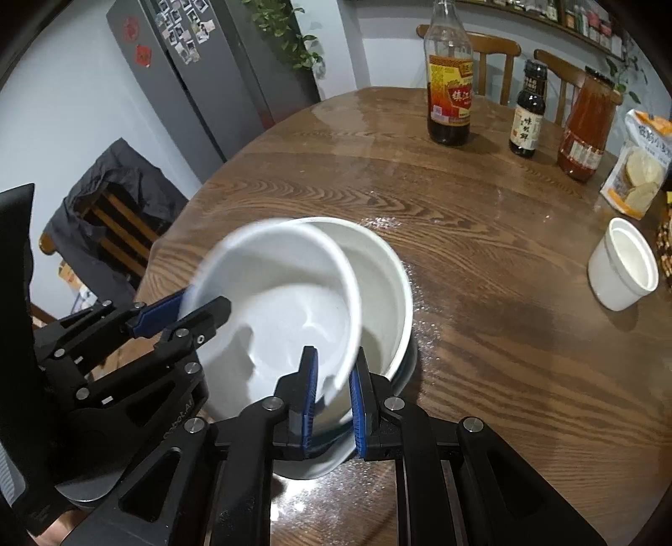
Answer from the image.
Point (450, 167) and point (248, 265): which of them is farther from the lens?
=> Point (450, 167).
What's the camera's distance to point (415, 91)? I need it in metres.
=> Around 0.431 m.
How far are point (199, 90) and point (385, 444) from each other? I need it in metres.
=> Around 1.424 m.
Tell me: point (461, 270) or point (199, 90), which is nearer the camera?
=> Point (461, 270).
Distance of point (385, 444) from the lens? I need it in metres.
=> Around 0.066 m.
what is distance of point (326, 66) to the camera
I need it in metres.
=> Around 0.957 m.
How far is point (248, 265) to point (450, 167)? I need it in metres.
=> Around 0.276 m.
